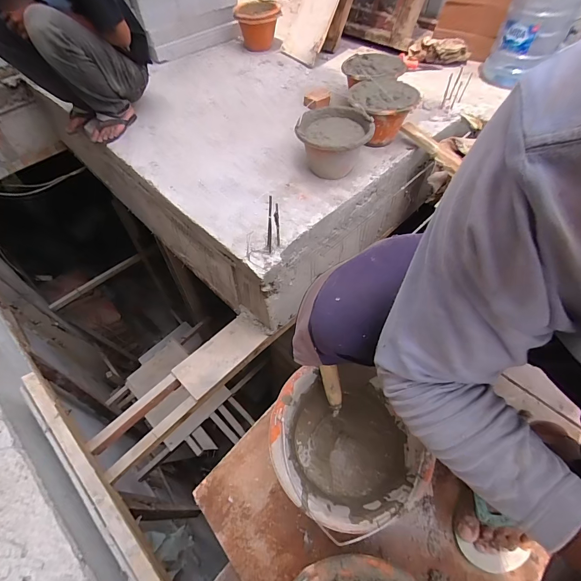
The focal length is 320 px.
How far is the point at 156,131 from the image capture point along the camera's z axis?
54.86 inches

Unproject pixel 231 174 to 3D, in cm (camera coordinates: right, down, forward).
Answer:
(-22.3, -42.6, 118.9)

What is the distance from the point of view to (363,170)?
120.2cm

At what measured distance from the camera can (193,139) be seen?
1307 mm

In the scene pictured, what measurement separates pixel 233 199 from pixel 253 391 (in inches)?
62.19

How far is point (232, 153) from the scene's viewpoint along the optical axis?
1.24 meters

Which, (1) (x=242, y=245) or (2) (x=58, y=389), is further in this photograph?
(2) (x=58, y=389)

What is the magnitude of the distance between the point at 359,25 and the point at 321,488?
2266 millimetres

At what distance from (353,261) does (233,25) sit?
2.08 meters

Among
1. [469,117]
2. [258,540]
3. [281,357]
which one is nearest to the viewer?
[258,540]

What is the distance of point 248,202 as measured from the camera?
1.12 metres

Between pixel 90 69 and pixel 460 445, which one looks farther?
pixel 90 69

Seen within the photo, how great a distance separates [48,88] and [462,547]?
1.95 m

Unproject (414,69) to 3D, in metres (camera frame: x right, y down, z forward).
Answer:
(0.620, -1.114, 1.675)

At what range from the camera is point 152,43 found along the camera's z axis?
1.68m

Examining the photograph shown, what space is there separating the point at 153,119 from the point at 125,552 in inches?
61.59

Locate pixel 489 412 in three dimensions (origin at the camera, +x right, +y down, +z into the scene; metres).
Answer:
(0.167, 0.103, 0.278)

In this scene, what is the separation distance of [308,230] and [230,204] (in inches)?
11.64

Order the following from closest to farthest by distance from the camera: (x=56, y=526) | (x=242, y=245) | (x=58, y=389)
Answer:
1. (x=56, y=526)
2. (x=242, y=245)
3. (x=58, y=389)

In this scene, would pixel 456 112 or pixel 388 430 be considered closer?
pixel 388 430

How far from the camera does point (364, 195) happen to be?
1206 mm

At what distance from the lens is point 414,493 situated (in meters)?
0.47

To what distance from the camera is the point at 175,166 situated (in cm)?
123.3
